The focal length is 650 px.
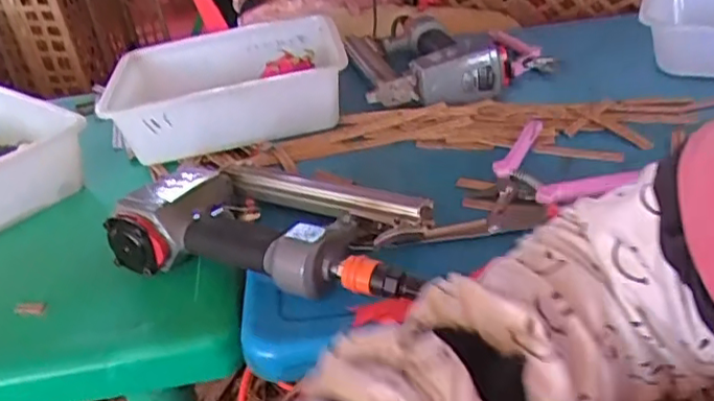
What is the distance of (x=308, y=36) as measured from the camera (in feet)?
2.64

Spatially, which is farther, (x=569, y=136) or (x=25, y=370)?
(x=569, y=136)

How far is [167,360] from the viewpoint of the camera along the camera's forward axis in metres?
0.47

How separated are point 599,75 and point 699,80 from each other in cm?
10.3

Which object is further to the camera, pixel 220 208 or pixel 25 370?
pixel 220 208

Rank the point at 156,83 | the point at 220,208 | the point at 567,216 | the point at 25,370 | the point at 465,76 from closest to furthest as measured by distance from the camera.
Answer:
the point at 567,216 → the point at 25,370 → the point at 220,208 → the point at 465,76 → the point at 156,83

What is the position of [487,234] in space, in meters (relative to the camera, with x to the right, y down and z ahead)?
(0.107, 0.028, 0.533)

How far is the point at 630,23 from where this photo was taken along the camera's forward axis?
0.69 m

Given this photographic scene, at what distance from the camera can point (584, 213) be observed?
28.4 centimetres

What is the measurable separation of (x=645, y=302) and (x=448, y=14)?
2.835 feet

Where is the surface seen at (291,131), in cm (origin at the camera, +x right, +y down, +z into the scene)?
(-7.3, -7.7, 71.7)

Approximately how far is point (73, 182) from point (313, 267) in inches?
13.95

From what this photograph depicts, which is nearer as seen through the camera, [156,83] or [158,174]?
[158,174]

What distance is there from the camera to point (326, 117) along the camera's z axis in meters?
0.70

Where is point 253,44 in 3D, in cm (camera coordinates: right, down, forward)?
(-13.2, -20.0, 82.1)

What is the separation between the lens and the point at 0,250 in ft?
2.01

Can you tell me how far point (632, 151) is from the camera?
60.3 cm

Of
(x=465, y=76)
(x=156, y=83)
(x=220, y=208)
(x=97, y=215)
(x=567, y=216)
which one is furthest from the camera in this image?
(x=156, y=83)

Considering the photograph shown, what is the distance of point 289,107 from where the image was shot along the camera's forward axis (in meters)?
0.69

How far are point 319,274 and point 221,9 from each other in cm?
92.1

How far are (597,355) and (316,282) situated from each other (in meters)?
0.25

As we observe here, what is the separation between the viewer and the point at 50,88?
5.214 ft

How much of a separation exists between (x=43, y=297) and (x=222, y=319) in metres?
0.17
